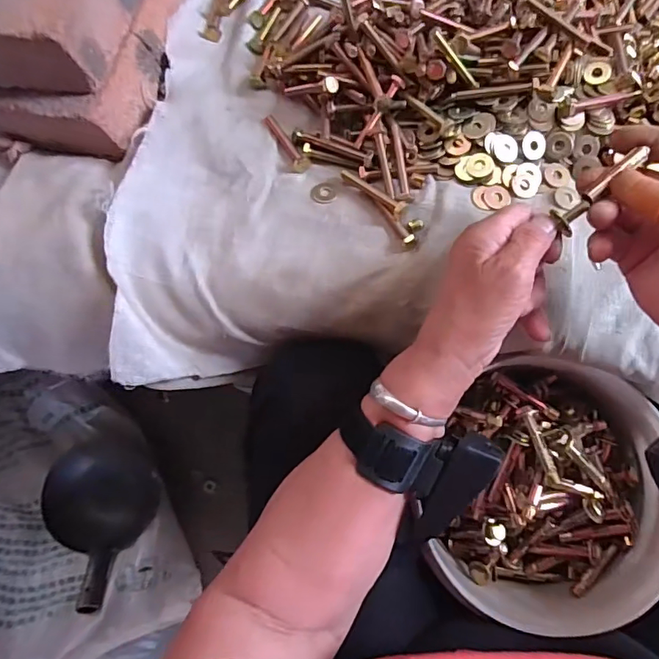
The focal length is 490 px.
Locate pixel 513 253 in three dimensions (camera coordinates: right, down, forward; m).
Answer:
(0.107, -0.044, 0.270)

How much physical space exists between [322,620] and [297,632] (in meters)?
0.016

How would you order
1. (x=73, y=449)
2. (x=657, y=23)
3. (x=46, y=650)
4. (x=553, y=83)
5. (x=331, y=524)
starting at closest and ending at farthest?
1. (x=331, y=524)
2. (x=553, y=83)
3. (x=657, y=23)
4. (x=46, y=650)
5. (x=73, y=449)

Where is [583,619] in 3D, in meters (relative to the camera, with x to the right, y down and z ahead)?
(0.197, 0.223, 0.368)

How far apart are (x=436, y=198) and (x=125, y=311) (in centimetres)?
25.2

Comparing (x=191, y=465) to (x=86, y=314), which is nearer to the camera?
(x=86, y=314)

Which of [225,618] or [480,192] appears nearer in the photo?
[225,618]

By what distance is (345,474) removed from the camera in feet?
0.977

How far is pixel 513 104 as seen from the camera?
372 millimetres

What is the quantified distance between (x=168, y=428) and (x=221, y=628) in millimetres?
603

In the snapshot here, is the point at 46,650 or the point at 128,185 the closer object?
the point at 128,185

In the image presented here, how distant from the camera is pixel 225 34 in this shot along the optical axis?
457mm

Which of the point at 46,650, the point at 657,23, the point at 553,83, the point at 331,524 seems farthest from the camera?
the point at 46,650

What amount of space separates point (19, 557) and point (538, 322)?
0.847m

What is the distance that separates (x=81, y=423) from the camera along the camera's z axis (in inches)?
33.71

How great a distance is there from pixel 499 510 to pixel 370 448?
0.197 metres

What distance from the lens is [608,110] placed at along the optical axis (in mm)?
372

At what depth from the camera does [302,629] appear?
30.6cm

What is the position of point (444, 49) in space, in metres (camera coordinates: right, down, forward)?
(0.088, -0.211, 0.354)

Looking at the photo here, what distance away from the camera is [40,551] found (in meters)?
0.820

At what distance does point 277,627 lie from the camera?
0.980 feet

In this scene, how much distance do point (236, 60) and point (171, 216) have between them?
0.170 meters

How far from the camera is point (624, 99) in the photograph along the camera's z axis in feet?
1.221
